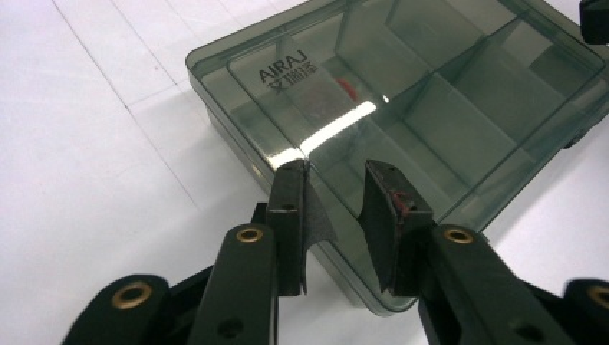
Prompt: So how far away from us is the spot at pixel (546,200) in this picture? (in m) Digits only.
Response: 0.181

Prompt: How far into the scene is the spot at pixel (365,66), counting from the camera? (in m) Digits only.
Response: 0.188

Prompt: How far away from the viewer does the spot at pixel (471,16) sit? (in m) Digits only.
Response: 0.187

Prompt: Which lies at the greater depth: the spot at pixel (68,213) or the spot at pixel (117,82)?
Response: spot at pixel (117,82)

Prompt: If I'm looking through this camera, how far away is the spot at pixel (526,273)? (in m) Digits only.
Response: 0.160

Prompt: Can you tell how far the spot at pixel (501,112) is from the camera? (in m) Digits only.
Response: 0.162

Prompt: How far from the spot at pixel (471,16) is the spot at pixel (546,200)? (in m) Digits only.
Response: 0.118

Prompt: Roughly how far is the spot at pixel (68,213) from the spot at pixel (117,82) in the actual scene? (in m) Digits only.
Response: 0.080

